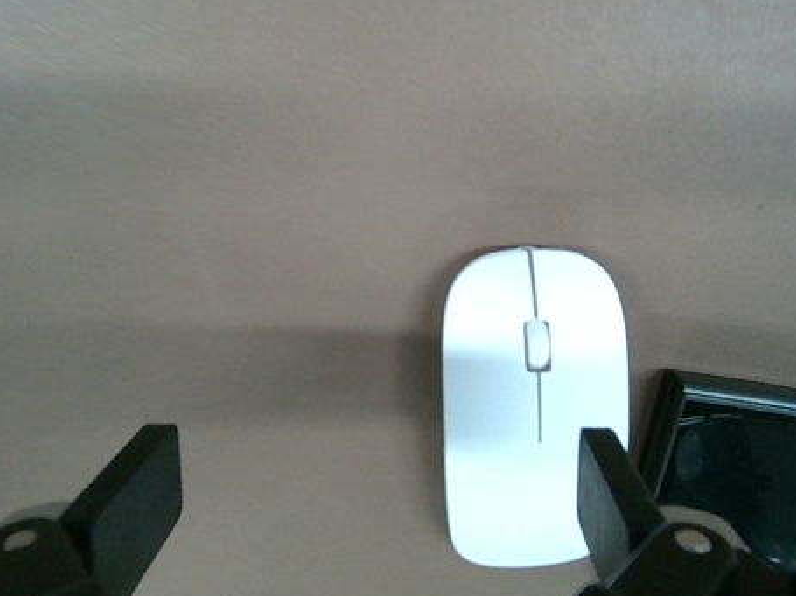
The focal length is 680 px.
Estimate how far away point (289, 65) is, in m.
0.20
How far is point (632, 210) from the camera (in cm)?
21.5
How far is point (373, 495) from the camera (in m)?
0.23
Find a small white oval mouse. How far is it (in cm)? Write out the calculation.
Position in the image: (532, 401)
Endpoints: (443, 407), (627, 407)
Size in pixels = 627 - 443 = 184 px
Actual size ≈ 5.5 cm
Distance = focal length * actual size / size in pixels = 680 * 5.5 / 184 = 20.3 cm
